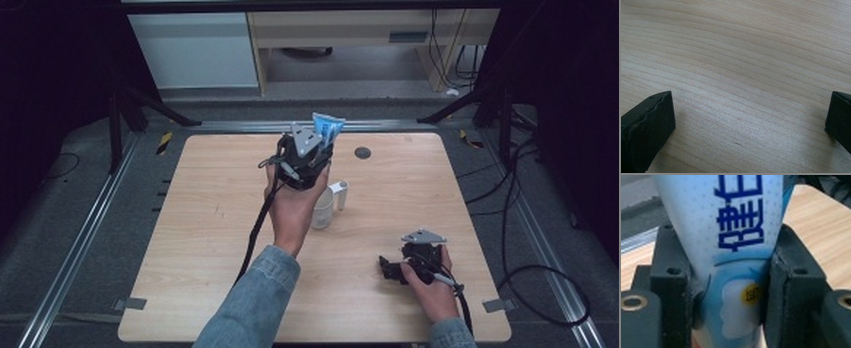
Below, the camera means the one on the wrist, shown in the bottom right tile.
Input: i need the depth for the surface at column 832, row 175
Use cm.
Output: around 178.2 cm
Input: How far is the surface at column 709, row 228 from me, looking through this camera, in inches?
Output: around 3.2 in
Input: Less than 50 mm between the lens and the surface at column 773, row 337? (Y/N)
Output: N
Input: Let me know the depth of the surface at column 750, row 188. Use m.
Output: around 0.080 m
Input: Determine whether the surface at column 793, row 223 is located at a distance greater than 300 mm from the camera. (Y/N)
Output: Y
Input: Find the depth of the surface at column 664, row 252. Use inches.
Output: around 3.4 in
